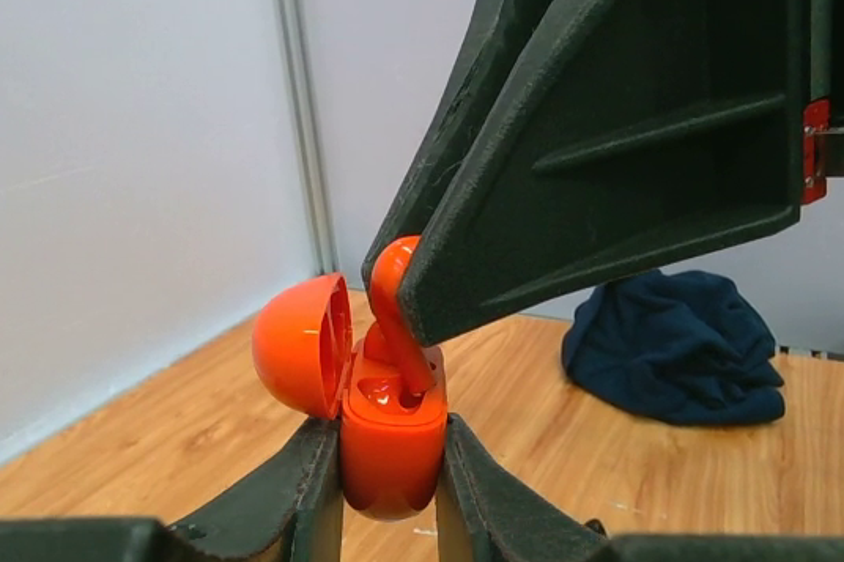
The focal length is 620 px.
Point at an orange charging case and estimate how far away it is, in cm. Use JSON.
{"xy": [381, 384], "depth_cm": 11.9}
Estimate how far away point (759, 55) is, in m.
0.107
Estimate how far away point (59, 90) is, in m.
0.604
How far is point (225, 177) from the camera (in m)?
0.811
